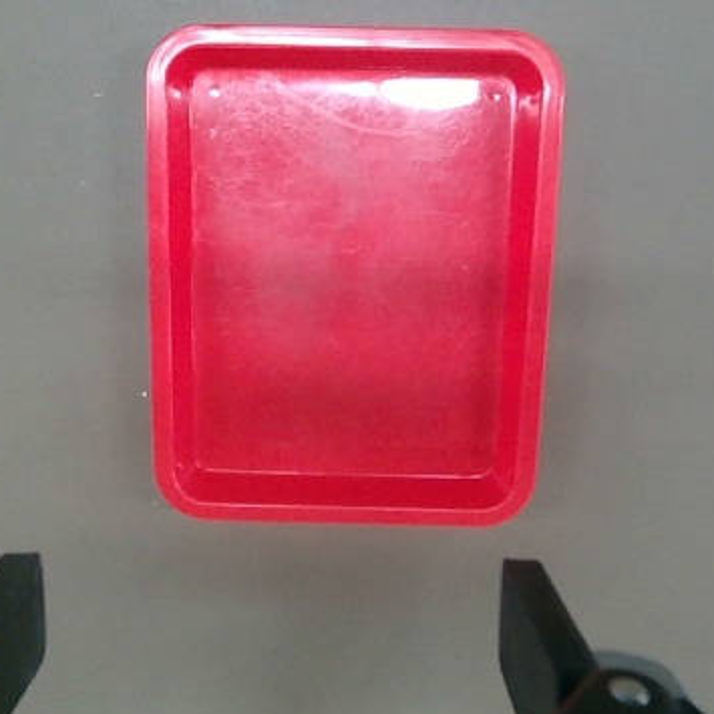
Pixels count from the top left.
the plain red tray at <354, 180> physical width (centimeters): 26.2
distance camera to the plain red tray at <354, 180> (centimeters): 52.7
